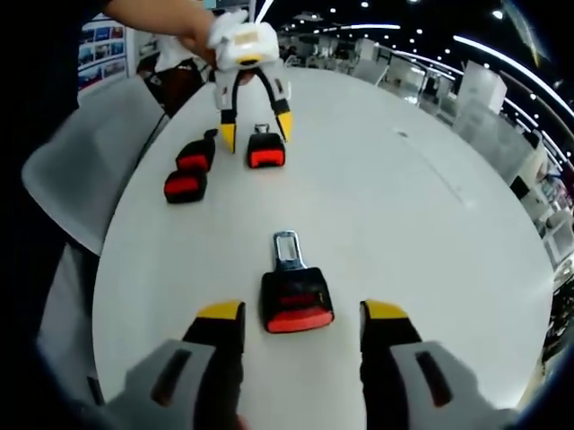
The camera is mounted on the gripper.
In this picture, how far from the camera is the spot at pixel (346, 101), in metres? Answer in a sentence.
Relative to the camera, the spot at pixel (346, 101) sits at a depth of 0.548m.
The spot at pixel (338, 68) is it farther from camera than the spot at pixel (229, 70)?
yep
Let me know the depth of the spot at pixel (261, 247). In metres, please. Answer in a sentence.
The distance from the camera to the spot at pixel (261, 247) is 0.176m.
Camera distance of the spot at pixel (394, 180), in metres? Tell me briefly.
The camera depth at the spot at pixel (394, 180) is 0.262m.
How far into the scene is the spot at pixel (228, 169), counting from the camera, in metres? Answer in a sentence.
In camera coordinates, the spot at pixel (228, 169) has a depth of 0.250m.
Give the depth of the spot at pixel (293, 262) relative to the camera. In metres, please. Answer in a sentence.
Relative to the camera, the spot at pixel (293, 262) sits at a depth of 0.161m.
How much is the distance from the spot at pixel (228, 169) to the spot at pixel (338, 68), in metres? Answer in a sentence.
A string stretched from the spot at pixel (228, 169) to the spot at pixel (338, 68) would measure 5.661m.
